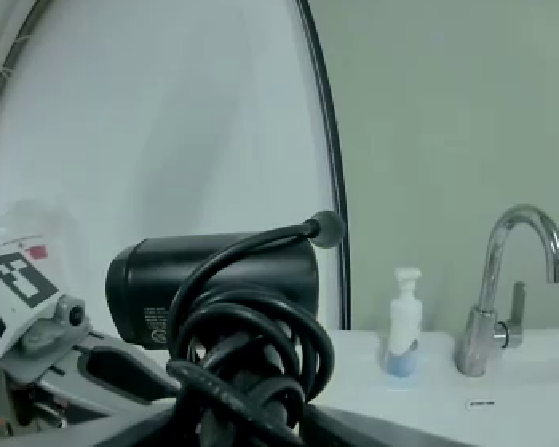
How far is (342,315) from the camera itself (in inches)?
21.99

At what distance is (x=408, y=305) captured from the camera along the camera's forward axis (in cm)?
32.4

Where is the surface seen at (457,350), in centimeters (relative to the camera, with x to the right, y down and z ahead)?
(32.2, 19.9, 34.2)

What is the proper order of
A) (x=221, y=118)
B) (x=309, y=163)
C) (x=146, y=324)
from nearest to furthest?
(x=146, y=324), (x=309, y=163), (x=221, y=118)

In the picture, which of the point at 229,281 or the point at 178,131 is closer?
the point at 229,281

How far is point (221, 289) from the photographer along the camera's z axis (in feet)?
0.341

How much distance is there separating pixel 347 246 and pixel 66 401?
573 millimetres

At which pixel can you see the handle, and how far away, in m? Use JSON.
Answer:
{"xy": [248, 358], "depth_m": 0.093}

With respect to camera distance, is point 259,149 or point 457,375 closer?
point 457,375

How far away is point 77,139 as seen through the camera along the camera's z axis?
747 mm

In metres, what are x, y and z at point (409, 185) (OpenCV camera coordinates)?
(0.288, -0.092, 0.530)

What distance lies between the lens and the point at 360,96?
0.560m

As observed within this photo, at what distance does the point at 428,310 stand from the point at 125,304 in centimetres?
61.4

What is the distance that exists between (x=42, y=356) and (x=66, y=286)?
112.7cm

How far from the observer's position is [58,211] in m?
0.830

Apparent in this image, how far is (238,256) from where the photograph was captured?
112 mm

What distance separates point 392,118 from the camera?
1.772ft

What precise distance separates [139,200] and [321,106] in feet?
1.742
